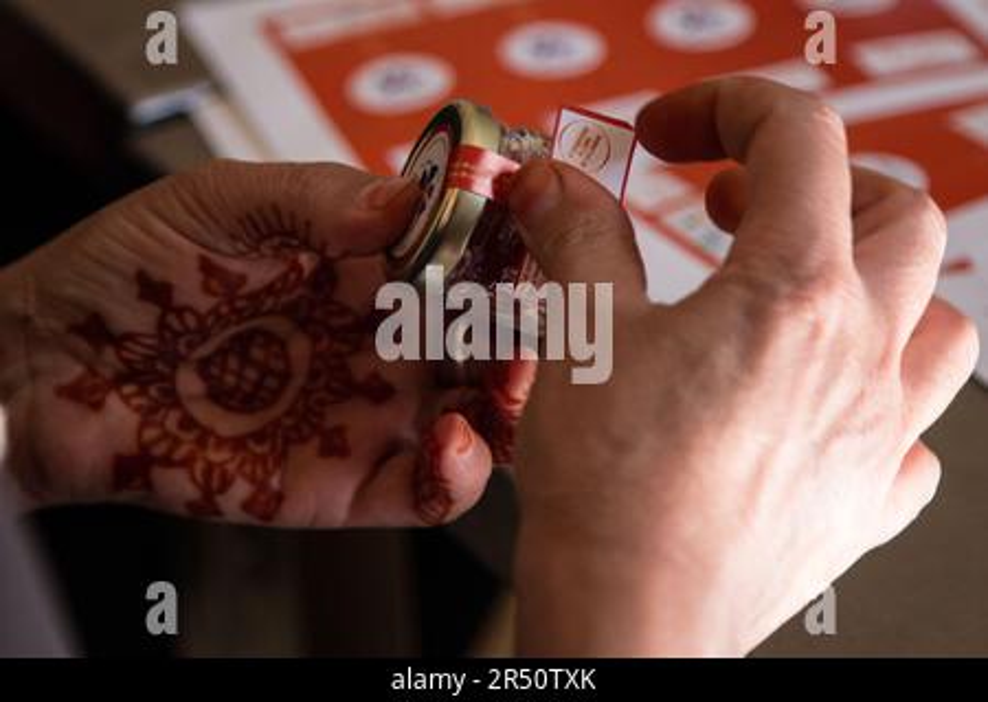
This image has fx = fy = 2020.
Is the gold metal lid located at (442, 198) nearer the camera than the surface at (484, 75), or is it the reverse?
the gold metal lid located at (442, 198)
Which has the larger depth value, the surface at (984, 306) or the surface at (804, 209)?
the surface at (984, 306)
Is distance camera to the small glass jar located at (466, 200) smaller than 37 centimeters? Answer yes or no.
no
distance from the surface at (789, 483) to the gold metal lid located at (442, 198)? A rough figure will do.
about 11 centimeters
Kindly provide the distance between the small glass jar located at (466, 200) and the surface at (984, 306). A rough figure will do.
about 18 centimeters
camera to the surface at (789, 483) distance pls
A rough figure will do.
about 45 centimeters
